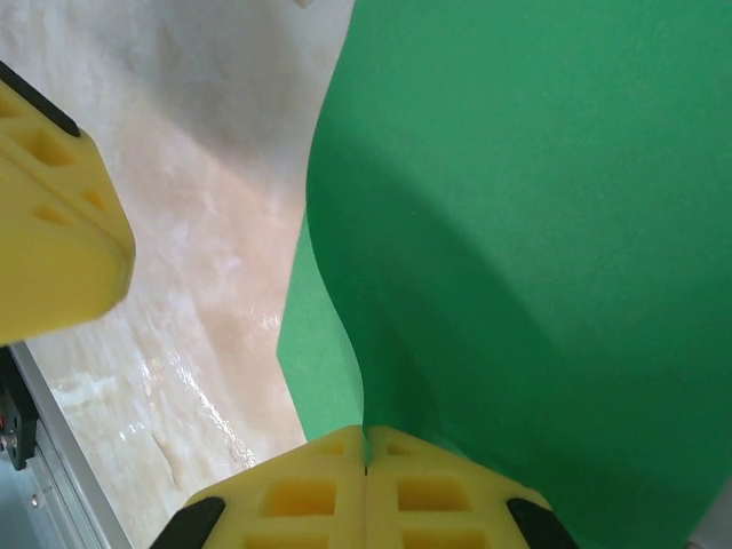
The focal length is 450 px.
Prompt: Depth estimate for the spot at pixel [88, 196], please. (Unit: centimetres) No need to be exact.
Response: 8 cm

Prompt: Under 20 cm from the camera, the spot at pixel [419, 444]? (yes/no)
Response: yes

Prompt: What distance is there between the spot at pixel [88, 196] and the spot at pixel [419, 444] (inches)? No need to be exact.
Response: 3 in

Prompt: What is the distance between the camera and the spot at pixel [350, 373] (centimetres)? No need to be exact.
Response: 11 cm

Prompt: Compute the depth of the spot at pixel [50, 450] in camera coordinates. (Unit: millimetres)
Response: 308 mm

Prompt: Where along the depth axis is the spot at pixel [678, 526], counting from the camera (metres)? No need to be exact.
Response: 0.07 m

